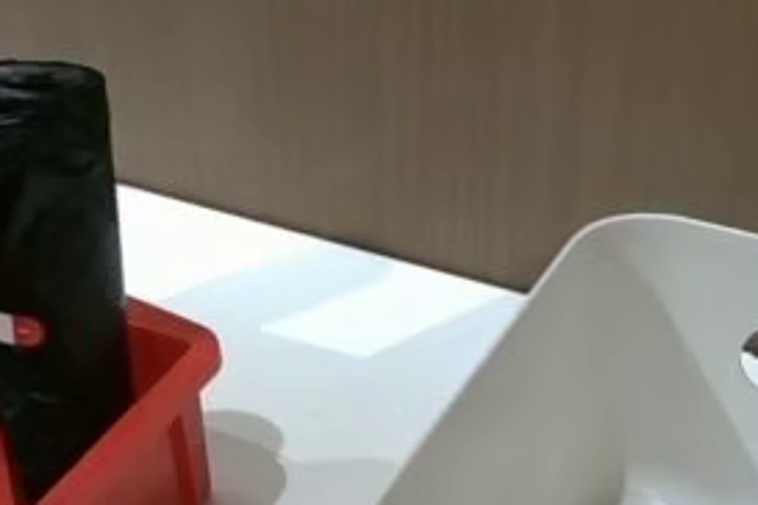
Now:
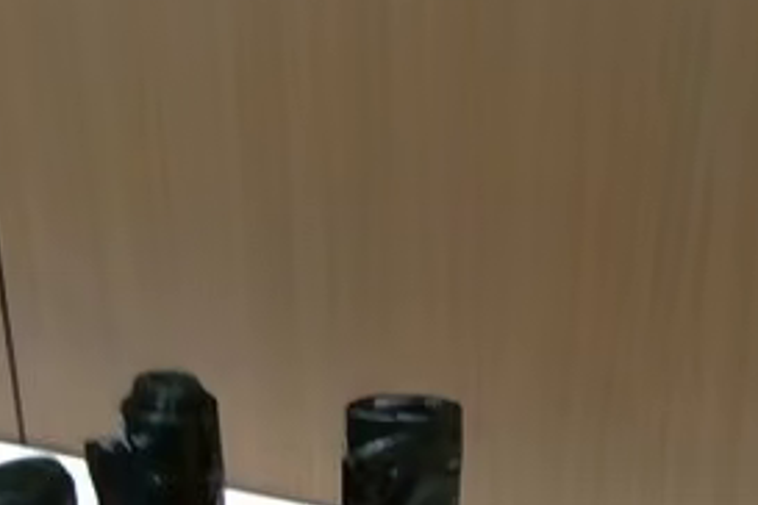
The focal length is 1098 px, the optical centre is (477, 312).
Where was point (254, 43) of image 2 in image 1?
out of view
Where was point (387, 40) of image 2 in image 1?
out of view
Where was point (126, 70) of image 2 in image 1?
out of view
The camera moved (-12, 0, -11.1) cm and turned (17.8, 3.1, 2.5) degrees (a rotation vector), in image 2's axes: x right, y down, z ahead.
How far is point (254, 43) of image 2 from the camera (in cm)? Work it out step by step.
Match in image 1: out of view, so can't triangulate
Depth by eye: about 58.9 cm
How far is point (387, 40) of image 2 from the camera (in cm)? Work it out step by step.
Match in image 1: out of view, so can't triangulate
Depth by eye: about 56.4 cm
